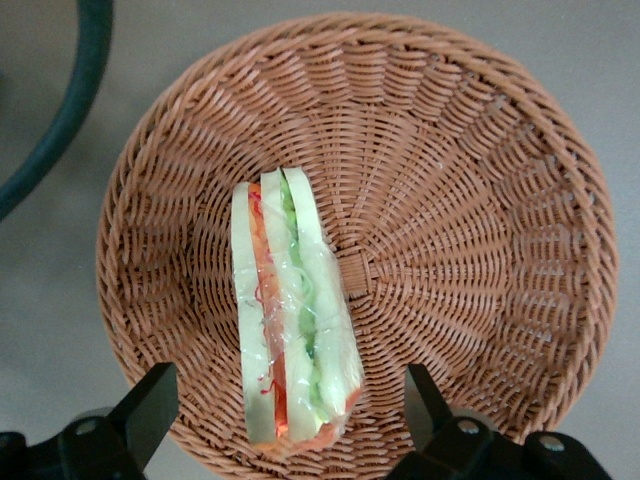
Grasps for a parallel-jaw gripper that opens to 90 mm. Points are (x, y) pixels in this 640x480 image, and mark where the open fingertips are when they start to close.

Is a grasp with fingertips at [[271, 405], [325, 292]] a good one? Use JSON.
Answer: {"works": false, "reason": "finger_hits_object"}

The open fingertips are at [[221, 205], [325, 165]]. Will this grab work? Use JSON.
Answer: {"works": false, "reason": "off_balance"}

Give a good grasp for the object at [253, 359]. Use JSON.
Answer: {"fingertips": [[236, 368], [362, 333]]}

